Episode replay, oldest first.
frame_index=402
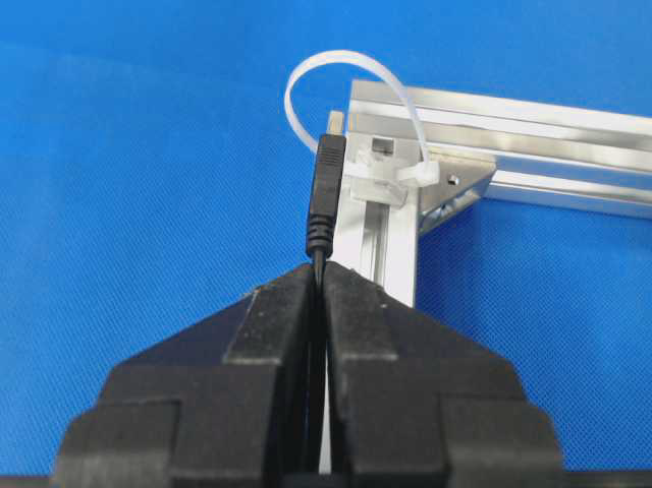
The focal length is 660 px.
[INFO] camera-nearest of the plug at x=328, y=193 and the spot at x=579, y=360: the plug at x=328, y=193
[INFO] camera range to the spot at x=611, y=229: 24 cm
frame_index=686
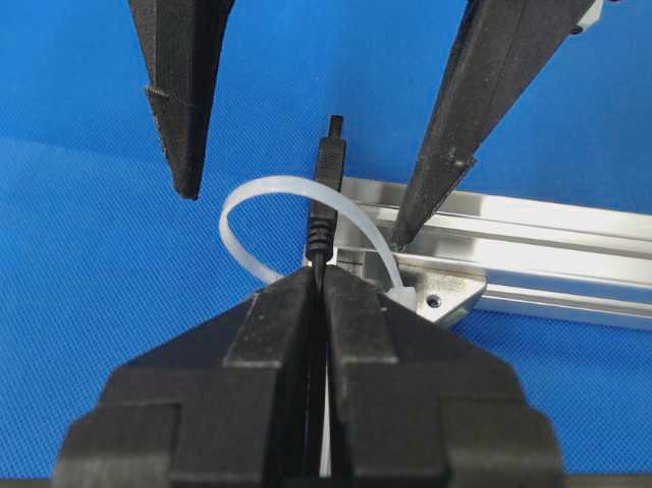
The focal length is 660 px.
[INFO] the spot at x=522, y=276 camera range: 19 cm
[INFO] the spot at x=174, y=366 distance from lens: 9 cm
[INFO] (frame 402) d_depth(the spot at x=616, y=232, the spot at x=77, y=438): 16 cm
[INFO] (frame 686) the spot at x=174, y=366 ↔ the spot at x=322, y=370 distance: 4 cm
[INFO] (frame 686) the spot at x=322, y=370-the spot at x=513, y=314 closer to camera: the spot at x=322, y=370
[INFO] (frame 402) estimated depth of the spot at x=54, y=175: 25 cm
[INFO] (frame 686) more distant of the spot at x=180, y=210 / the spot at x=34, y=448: the spot at x=180, y=210
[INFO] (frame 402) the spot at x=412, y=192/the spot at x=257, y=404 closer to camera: the spot at x=257, y=404
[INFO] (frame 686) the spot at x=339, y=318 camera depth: 11 cm
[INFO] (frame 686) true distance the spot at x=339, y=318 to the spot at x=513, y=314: 11 cm
